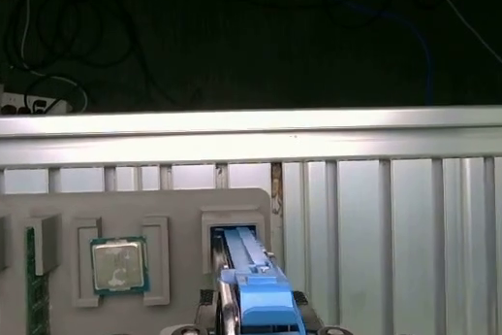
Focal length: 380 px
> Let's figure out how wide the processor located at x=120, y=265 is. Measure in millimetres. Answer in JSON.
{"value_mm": 36}
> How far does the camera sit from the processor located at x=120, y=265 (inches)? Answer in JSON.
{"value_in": 9.9}
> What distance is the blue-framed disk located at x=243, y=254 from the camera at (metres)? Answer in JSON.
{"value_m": 0.179}
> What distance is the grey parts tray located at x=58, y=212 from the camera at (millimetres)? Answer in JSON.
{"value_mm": 262}
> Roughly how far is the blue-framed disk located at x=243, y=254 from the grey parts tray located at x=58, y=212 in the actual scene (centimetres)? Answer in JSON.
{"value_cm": 15.0}
